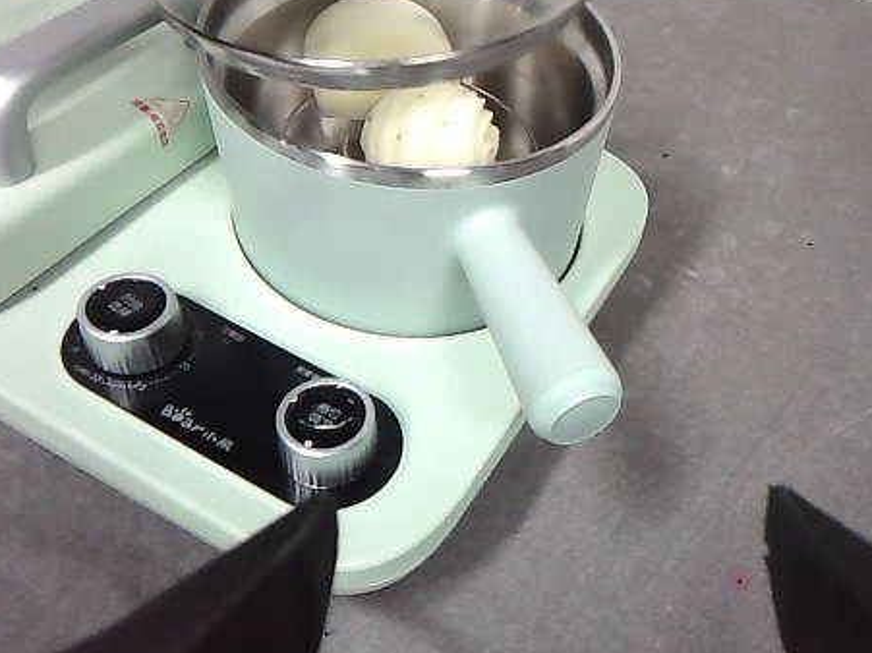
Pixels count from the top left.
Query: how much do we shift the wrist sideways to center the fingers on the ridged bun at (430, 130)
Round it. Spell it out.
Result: Left by five centimetres.
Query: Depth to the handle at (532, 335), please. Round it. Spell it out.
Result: Twenty-seven centimetres.
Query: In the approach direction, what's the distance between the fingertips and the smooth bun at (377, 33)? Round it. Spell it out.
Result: Twenty-seven centimetres.
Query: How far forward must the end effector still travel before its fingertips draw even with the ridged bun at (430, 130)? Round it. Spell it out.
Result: Twenty-three centimetres.
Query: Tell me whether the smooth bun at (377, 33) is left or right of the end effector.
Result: Left.
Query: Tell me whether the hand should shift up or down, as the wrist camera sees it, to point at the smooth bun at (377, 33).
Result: Up.
